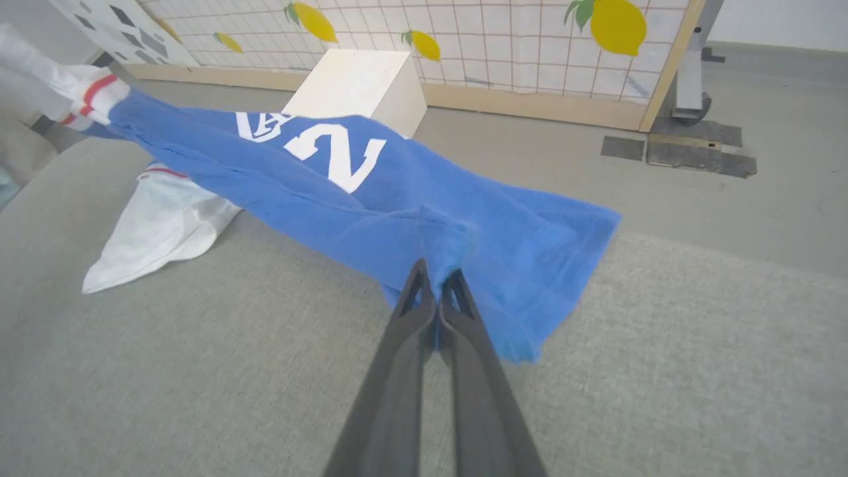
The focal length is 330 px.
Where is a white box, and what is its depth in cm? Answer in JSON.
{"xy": [361, 83], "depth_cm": 67.0}
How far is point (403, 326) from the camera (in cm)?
7.9
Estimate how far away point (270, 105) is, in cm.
97.2
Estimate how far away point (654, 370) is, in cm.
15.0
